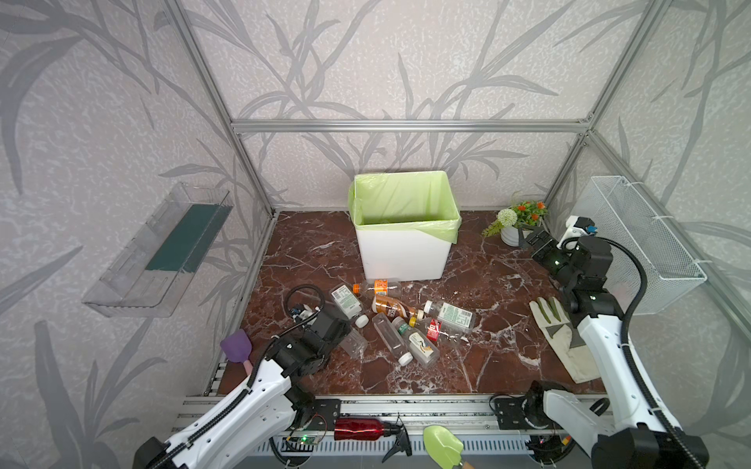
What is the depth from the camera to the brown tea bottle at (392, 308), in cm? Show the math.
Edges: (372, 301), (413, 315)
Real span ≈ 13.5 cm
Span in the image = sqrt((413 - 372)^2 + (315 - 301)^2) = 43 px
Focal length ≈ 290 px
Depth = focal length * real span / span in the image = 290 * 13.5 / 43 = 91.0 cm
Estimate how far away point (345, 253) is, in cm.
109.9
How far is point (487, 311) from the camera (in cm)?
94.9
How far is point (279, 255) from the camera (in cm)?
109.4
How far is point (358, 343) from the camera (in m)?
0.815
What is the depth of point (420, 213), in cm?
104.1
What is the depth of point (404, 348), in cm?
84.2
